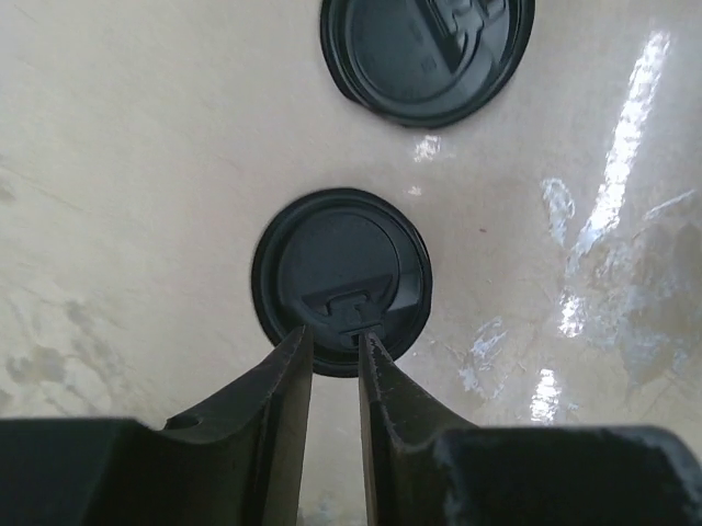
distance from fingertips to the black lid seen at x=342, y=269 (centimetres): 8
